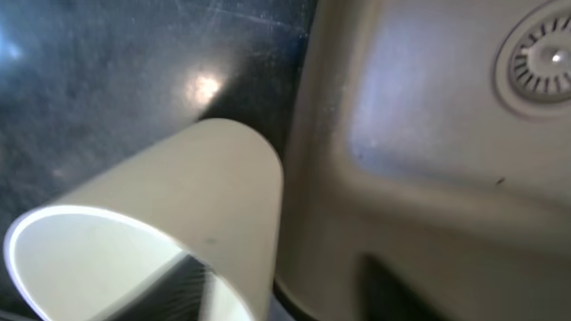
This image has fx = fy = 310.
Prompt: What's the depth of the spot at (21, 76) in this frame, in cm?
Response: 15.9 centimetres

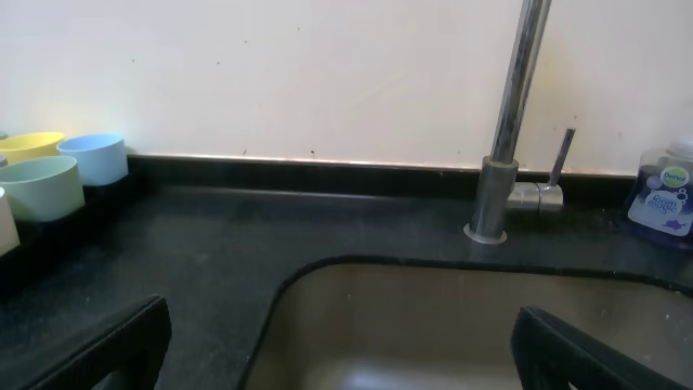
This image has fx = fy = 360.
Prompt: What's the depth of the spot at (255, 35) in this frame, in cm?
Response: 43.7 centimetres

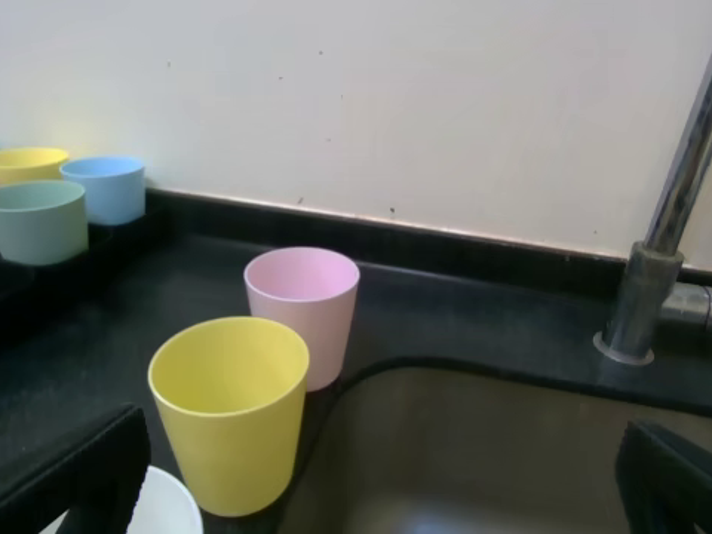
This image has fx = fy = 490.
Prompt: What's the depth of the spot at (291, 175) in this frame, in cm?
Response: 51.2 centimetres

